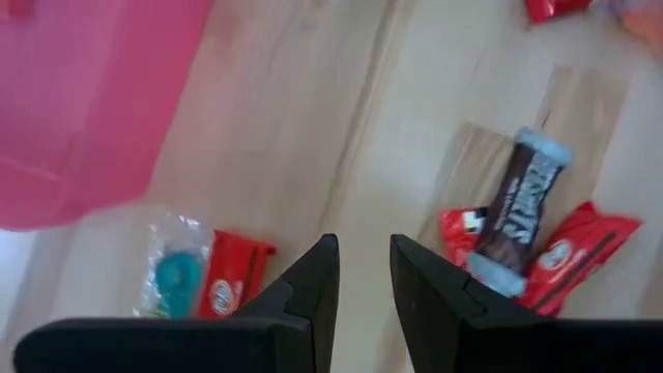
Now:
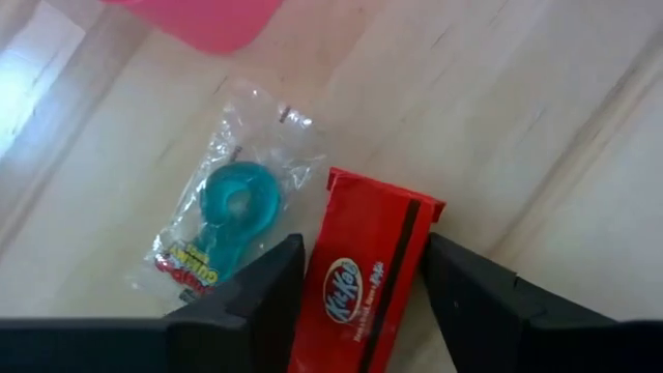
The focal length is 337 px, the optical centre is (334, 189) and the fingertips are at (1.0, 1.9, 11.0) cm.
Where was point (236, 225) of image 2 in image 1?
[178, 289]
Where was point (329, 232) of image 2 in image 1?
[213, 266]
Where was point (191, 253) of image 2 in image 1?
[157, 313]
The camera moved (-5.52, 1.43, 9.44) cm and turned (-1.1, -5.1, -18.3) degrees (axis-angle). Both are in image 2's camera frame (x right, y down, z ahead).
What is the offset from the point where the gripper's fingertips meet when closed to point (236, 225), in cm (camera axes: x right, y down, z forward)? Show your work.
Match in image 1: (178, 289)
Lens distortion: small
Corrected for the turn = (178, 289) rotated by (1.1, 5.1, 18.3) degrees = (192, 231)
Disparity in x = 192 - 236 = -44 px
Pixels from centre = 192 - 334 = -142 px
Depth = (focal length * move right - pixels from centre * move ahead) / disparity = (337 * (-5.52) - (-142) * 9.44) / (-44) = (-1860.24 - (-1340.48)) / (-44) = -519.76 / (-44) = 11.8 cm
Right of the camera = (x - centre x) * depth / focal length = (236 - 334) * 11.8 / 337 = -3.4 cm
Down from the camera = (y - centre y) * depth / focal length = (225 - 189) * 11.8 / 337 = 1.3 cm
Offset = (right, down, depth) - fingertips = (-3.4, 1.3, 11.8) - (1.0, 1.9, 11.0) = (-4.4, -0.6, 0.8) cm
Between the fingers? maybe
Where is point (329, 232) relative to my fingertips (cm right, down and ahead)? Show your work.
Match in image 1: (213, 266)
Lens distortion: small
Corrected for the turn = (213, 266) rotated by (1.1, 5.1, 18.3) degrees = (230, 221)
Disparity in x = 230 - 329 = -99 px
Pixels from centre = 230 - 334 = -104 px
Depth = (focal length * move right - pixels from centre * move ahead) / disparity = (337 * (-5.52) - (-104) * 9.44) / (-99) = (-1860.24 - (-981.76)) / (-99) = -878.48 / (-99) = 8.9 cm
Right of the camera = (x - centre x) * depth / focal length = (329 - 334) * 8.9 / 337 = -0.1 cm
Down from the camera = (y - centre y) * depth / focal length = (232 - 189) * 8.9 / 337 = 1.1 cm
Offset = (right, down, depth) - fingertips = (-0.1, 1.1, 8.9) - (1.0, 1.9, 11.0) = (-1.1, -0.8, -2.1) cm
Between the fingers? maybe
